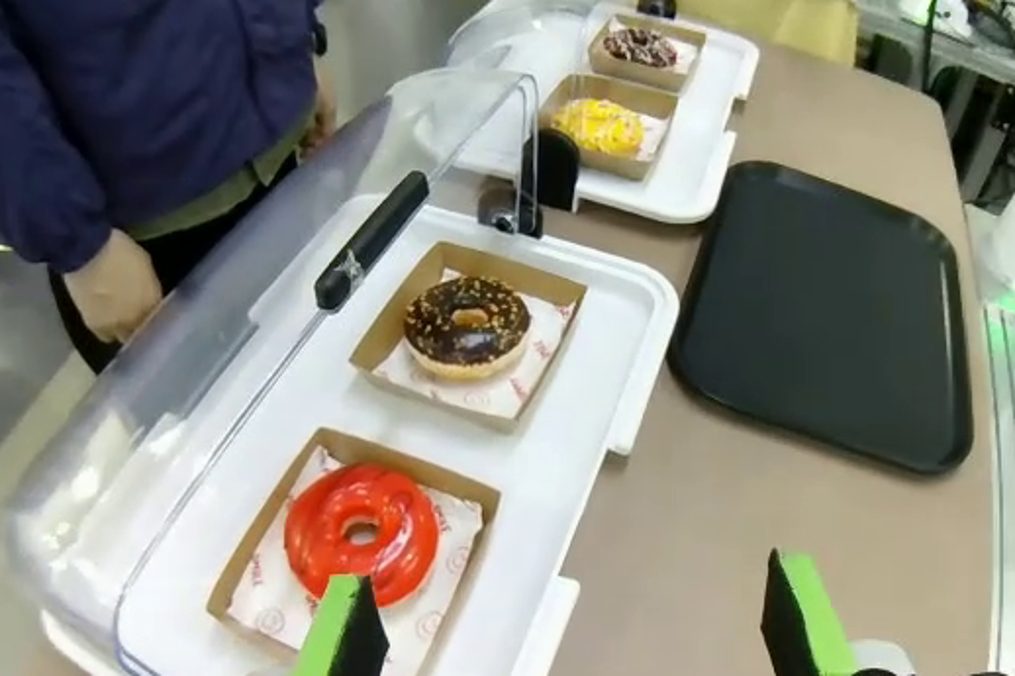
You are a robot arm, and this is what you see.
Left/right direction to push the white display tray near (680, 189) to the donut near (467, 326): left.
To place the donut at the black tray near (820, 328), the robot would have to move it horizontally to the right in the image.
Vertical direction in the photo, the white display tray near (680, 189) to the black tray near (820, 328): down.
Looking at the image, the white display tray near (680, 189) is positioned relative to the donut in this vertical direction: up.
